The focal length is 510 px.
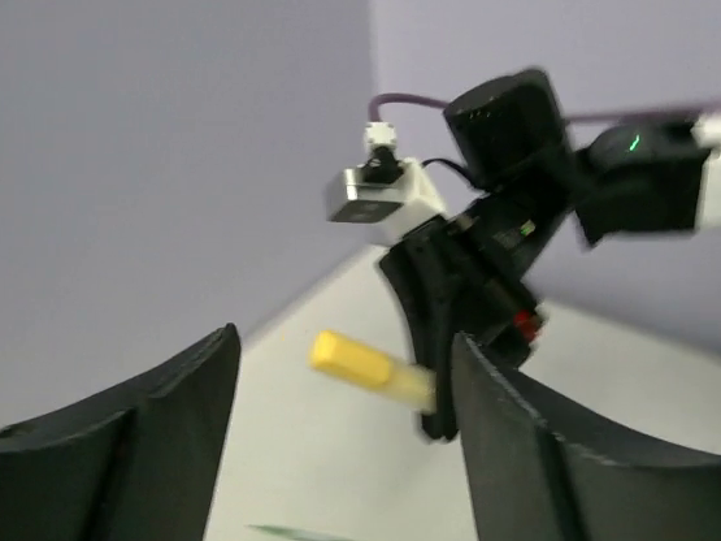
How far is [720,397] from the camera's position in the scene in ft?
2.168

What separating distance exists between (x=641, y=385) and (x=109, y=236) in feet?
2.320

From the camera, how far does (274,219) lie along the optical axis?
0.790 meters

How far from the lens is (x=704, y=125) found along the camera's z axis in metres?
0.319

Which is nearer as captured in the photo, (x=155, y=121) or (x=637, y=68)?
(x=155, y=121)

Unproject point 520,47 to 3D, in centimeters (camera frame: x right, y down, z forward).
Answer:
(22.3, -31.0, 70.9)

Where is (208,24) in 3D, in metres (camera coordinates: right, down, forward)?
(-0.176, -0.285, 0.593)

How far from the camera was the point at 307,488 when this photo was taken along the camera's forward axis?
59.9 cm

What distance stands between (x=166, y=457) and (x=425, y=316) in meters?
0.241

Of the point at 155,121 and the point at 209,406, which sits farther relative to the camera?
the point at 155,121

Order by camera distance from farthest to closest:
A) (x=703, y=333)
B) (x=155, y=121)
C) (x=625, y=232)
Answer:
(x=703, y=333) > (x=155, y=121) > (x=625, y=232)

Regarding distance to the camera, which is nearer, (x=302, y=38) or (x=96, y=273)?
(x=96, y=273)

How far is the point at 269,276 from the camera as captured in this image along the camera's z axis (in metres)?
0.824

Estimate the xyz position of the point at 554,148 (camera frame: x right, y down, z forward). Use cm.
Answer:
(12.2, -7.6, 31.9)

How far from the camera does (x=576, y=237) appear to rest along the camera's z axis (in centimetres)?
79.5

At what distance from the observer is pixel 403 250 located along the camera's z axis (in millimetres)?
331

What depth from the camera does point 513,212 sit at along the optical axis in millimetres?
339

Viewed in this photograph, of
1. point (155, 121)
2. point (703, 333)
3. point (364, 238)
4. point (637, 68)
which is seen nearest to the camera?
point (155, 121)

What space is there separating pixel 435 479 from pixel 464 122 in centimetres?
43.7

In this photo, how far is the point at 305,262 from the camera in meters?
0.890

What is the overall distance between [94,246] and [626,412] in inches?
26.95

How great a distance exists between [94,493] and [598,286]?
0.858 meters

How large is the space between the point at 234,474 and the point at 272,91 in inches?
19.86
